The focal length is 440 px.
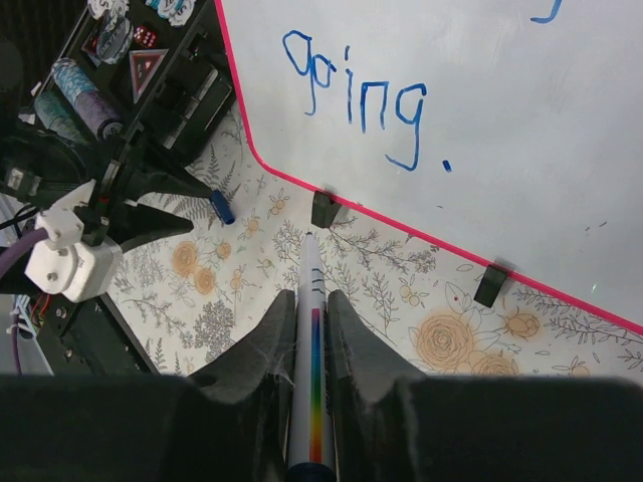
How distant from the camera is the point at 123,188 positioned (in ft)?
1.03

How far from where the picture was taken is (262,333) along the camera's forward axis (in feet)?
0.34

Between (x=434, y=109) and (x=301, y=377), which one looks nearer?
(x=301, y=377)

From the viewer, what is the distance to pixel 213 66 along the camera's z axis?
1.504ft

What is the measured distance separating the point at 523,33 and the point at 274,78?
177 millimetres

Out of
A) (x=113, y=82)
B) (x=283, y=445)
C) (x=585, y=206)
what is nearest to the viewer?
(x=283, y=445)

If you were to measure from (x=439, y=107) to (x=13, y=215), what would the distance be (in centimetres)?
69.7

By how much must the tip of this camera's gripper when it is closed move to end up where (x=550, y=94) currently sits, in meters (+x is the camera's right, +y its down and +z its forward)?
(0.110, -0.088, 0.055)

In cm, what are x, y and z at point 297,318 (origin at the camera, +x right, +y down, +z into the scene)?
(-0.7, 2.3, 13.1)

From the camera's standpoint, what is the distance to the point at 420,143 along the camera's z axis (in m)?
0.27

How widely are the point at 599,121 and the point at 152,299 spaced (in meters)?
0.45

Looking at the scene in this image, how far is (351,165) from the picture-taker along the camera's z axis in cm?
32.2

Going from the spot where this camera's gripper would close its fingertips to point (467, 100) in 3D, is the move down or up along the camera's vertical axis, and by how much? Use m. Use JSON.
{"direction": "up", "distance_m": 0.094}

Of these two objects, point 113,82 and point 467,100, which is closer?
point 467,100

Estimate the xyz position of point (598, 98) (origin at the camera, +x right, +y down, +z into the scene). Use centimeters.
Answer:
(12.2, -6.3, 19.2)

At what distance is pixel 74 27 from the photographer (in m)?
0.57

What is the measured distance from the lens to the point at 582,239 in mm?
238

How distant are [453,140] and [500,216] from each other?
0.180 ft

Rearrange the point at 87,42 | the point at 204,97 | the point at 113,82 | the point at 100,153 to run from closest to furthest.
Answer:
the point at 100,153
the point at 204,97
the point at 113,82
the point at 87,42

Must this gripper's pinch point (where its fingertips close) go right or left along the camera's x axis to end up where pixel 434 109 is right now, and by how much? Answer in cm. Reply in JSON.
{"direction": "right", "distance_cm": 6.7}

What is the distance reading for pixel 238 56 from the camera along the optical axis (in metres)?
0.33

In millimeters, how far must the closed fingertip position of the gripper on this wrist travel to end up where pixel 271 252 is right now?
273

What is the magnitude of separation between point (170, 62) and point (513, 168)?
1.219ft

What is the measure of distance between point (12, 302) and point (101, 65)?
1.270 feet

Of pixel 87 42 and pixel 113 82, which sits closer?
pixel 113 82

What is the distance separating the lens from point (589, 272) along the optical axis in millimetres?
248

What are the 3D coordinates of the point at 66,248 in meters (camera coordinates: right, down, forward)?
(-0.155, 0.005, 0.260)
